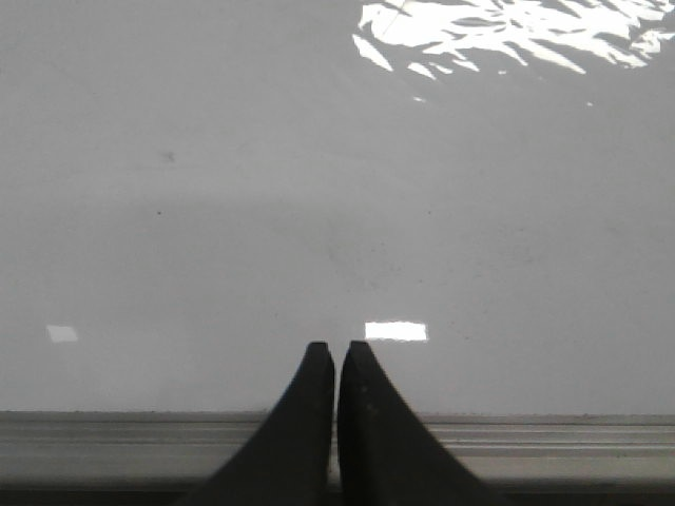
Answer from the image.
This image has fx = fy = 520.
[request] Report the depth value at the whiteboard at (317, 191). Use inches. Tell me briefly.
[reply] Along the camera's viewing axis, the whiteboard at (317, 191) is 6.1 inches out.
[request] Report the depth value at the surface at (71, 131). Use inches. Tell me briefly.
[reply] Along the camera's viewing axis, the surface at (71, 131) is 6.2 inches out.
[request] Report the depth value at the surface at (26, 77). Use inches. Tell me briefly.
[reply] Along the camera's viewing axis, the surface at (26, 77) is 6.3 inches out.
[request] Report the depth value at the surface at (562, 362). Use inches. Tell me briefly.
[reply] Along the camera's viewing axis, the surface at (562, 362) is 5.9 inches out.
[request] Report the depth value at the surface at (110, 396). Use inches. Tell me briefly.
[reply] Along the camera's viewing axis, the surface at (110, 396) is 5.8 inches out.
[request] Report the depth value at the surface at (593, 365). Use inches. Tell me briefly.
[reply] Along the camera's viewing axis, the surface at (593, 365) is 5.9 inches out.
